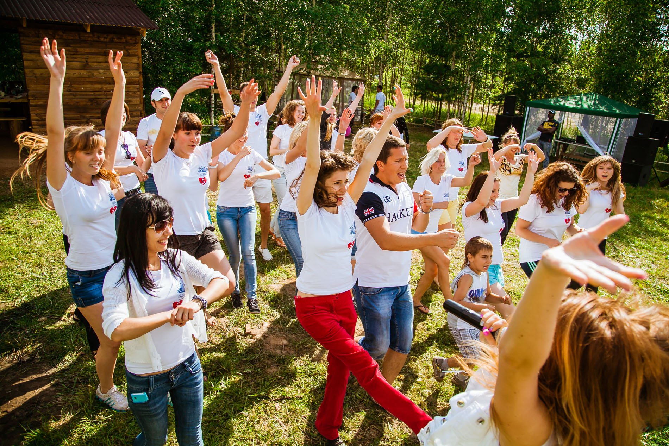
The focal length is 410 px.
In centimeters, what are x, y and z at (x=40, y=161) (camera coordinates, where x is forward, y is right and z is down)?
(304, -216, -45)

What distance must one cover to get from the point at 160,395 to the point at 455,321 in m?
2.47

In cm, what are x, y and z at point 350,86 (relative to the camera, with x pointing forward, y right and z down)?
(1859, 74, -612)

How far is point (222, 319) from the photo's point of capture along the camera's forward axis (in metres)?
4.46

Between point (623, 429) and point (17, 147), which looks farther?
point (17, 147)

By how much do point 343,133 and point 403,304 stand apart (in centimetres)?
224

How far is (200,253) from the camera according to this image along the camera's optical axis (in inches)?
142

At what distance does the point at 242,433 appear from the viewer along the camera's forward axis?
3074 millimetres

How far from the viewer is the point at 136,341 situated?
212 cm

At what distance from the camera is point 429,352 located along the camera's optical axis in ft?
13.8

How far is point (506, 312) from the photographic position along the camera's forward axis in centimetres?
382

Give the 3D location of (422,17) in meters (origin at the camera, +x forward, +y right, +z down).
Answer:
(18.31, 3.89, -9.09)

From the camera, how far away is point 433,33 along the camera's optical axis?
59.8 feet

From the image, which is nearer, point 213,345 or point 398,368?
point 398,368

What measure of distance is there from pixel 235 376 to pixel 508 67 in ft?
58.8

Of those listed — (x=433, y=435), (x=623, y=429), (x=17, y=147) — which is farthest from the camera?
(x=17, y=147)

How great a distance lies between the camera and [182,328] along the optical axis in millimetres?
2287

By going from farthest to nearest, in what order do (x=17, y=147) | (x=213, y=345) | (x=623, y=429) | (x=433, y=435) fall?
(x=17, y=147) > (x=213, y=345) > (x=433, y=435) > (x=623, y=429)

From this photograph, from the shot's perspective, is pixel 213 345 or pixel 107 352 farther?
pixel 213 345

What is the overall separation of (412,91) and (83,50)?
50.9 feet

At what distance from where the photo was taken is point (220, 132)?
41.5ft

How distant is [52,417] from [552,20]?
2192 cm

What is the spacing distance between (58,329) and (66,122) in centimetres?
910
